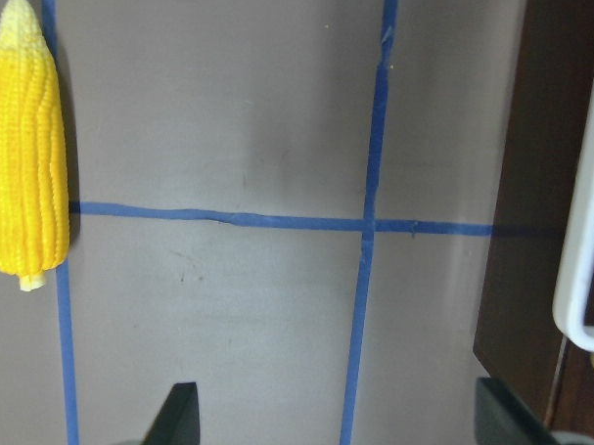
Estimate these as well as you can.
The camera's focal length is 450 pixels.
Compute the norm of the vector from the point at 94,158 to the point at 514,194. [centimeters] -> The straight-line distance between the point at 94,158 and the point at 514,194 is 31.8 cm.
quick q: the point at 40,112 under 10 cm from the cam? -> Nope.
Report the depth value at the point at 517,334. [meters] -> From the viewpoint of this photo, the point at 517,334 is 0.318 m away.
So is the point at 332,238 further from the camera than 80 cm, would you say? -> Nope.
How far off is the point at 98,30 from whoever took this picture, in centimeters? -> The range from the camera to the point at 98,30 is 32.8 cm.
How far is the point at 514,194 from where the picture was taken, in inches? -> In camera coordinates, the point at 514,194 has a depth of 13.2 in.
